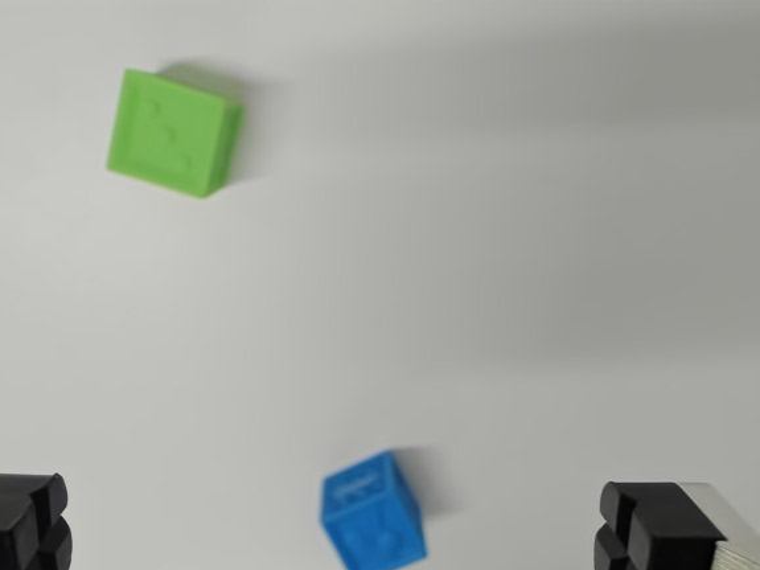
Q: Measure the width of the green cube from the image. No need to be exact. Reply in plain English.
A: About 67 millimetres.
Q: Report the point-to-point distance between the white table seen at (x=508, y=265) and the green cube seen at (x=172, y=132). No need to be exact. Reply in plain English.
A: Best guess: 218 millimetres.
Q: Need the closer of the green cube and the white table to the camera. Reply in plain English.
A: Going with the green cube.
